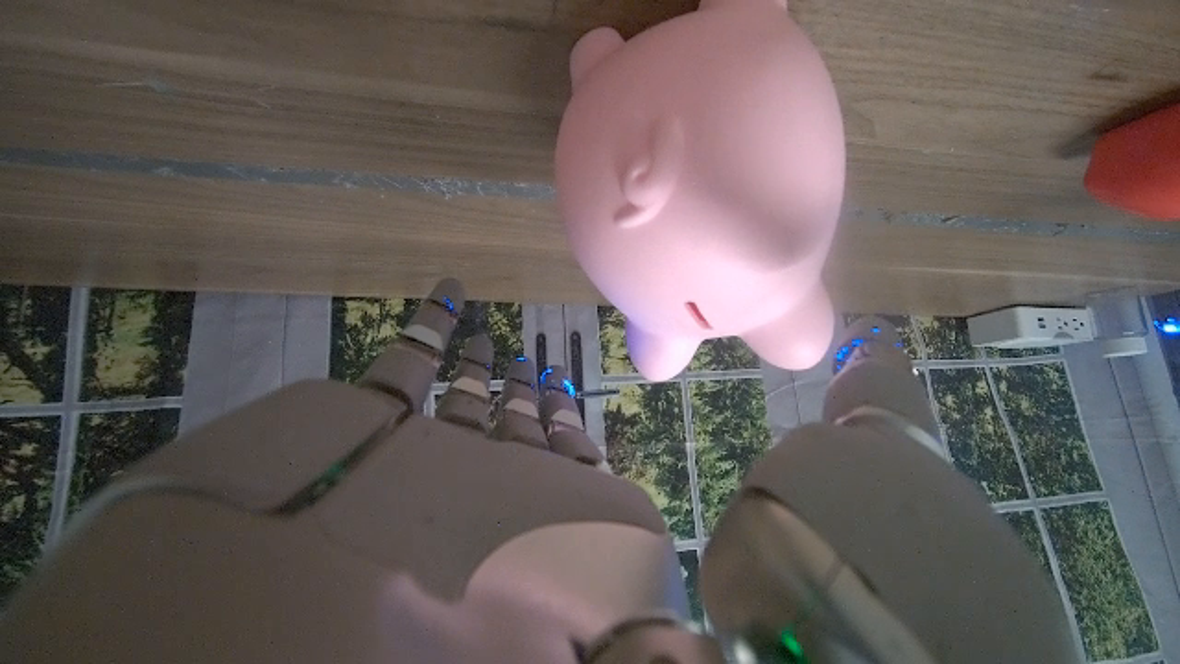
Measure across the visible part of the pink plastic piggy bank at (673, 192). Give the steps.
Real size: about 9.8 cm
Edges: (562, 212), (845, 162)
Apparent size = sqrt((845 - 562)^2 + (212 - 162)^2) = 287 px
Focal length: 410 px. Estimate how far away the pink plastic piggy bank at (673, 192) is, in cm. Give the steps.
Distance = focal length * real size / apparent size = 410 * 9.8 / 287 = 14.0 cm
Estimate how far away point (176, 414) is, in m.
0.466
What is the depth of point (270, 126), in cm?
22.2
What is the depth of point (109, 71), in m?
0.189
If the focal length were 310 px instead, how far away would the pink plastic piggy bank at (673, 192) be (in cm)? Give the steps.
Distance = focal length * real size / apparent size = 310 * 9.8 / 287 = 10.6 cm
